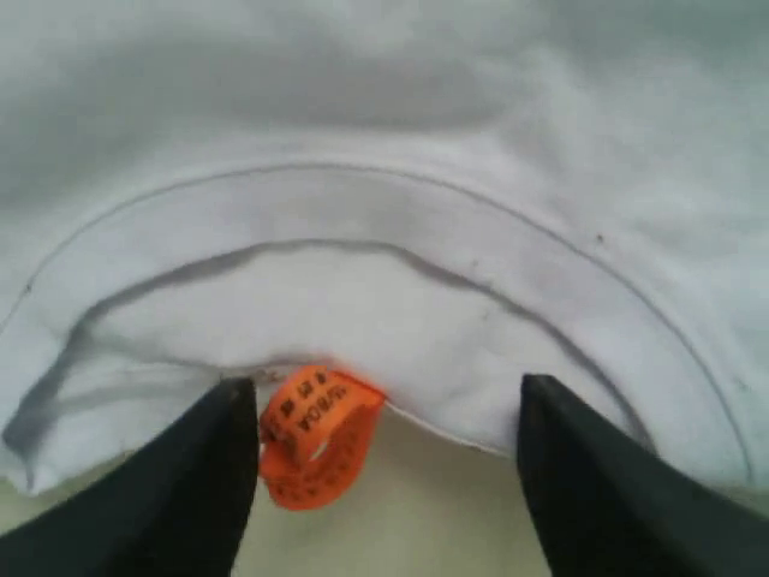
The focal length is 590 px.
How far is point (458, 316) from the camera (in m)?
0.147
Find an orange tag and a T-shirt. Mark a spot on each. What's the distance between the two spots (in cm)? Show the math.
Orange tag: at (319, 421), depth ~ 13.6 cm
T-shirt: at (449, 198), depth ~ 13.9 cm
Offset in the image plane ~ 6.0 cm
Depth offset = 13.9 - 13.6 = 0.3 cm
Distance = sqrt(offset in the image plane**2 + depth offset**2) = sqrt(6.0**2 + 0.3**2) = 6.0 cm
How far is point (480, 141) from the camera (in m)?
0.138
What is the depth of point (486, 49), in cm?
12.9
